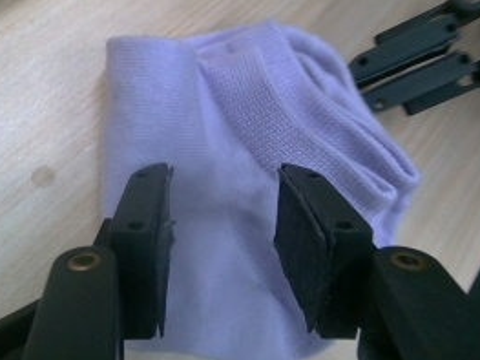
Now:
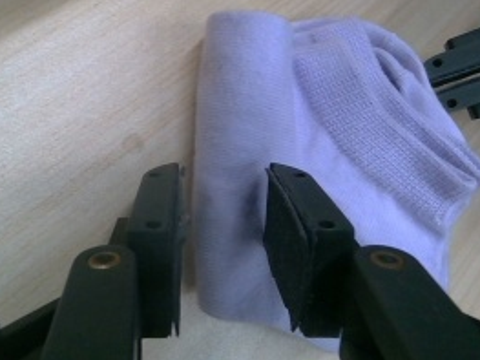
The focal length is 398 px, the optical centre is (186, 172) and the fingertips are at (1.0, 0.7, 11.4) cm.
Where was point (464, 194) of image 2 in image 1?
[384, 204]
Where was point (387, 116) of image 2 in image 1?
[305, 126]
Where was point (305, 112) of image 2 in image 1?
[223, 127]
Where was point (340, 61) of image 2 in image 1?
[253, 72]
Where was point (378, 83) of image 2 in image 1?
[303, 88]
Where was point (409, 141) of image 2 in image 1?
[328, 152]
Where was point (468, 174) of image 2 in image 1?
[390, 182]
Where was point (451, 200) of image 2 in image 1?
[373, 208]
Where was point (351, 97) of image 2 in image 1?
[265, 110]
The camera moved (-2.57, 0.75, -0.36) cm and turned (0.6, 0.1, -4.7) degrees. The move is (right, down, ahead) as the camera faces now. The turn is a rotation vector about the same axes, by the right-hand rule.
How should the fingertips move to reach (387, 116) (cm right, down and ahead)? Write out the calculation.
Match in image 1: (305, 126)
Lens distortion: small
Without the rotation = (305, 126) rotated by (-0.6, -0.1, 4.7) degrees = (307, 140)
Disparity in x = 307 - 387 = -80 px
Pixels from centre = 307 - 186 = 121 px
Depth = (focal length * move right - pixels from centre * move ahead) / disparity = (398 * (-2.57) - 121 * (-0.36)) / (-80) = (-1022.86 - (-43.56)) / (-80) = -979.3 / (-80) = 12.2 cm
Right of the camera = (x - centre x) * depth / focal length = (387 - 186) * 12.2 / 398 = 6.2 cm
Down from the camera = (y - centre y) * depth / focal length = (116 - 172) * 12.2 / 398 = -1.7 cm
Offset = (right, down, depth) - fingertips = (6.2, -1.7, 12.2) - (1.0, 0.7, 11.4) = (5.2, -2.4, 0.8) cm
Is that point where the fingertips would close? no
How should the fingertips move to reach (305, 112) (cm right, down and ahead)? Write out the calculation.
Match in image 1: (223, 127)
Lens distortion: small
Without the rotation = (223, 127) rotated by (-0.6, -0.1, 4.7) degrees = (226, 134)
Disparity in x = 226 - 305 = -79 px
Pixels from centre = 226 - 186 = 40 px
Depth = (focal length * move right - pixels from centre * move ahead) / disparity = (398 * (-2.57) - 40 * (-0.36)) / (-79) = (-1022.86 - (-14.4)) / (-79) = -1008.46 / (-79) = 12.8 cm
Right of the camera = (x - centre x) * depth / focal length = (305 - 186) * 12.8 / 398 = 3.8 cm
Down from the camera = (y - centre y) * depth / focal length = (112 - 172) * 12.8 / 398 = -1.9 cm
Offset = (right, down, depth) - fingertips = (3.8, -1.9, 12.8) - (1.0, 0.7, 11.4) = (2.8, -2.6, 1.4) cm
Is that point where the fingertips would close? no
